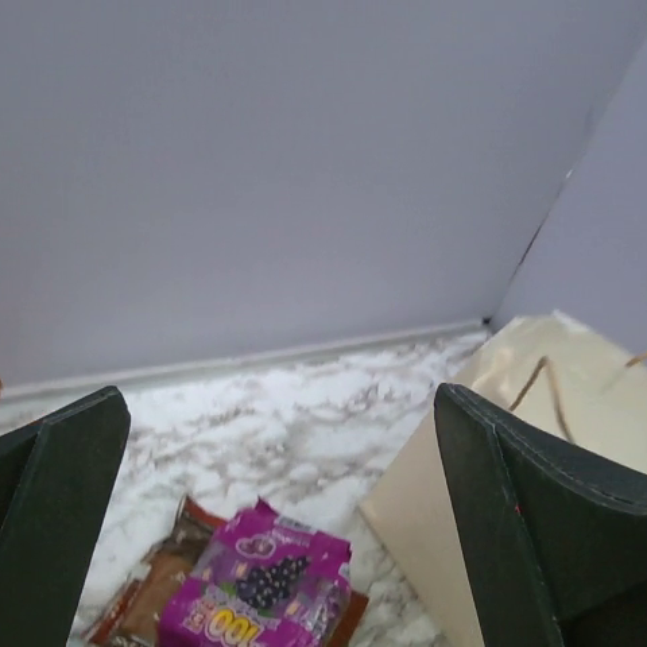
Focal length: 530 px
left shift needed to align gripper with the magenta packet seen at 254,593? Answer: yes
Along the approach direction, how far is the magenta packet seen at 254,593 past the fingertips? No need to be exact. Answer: approximately 4 cm
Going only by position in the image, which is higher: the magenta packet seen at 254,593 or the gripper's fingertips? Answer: the gripper's fingertips
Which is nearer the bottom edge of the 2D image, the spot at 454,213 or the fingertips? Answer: the fingertips
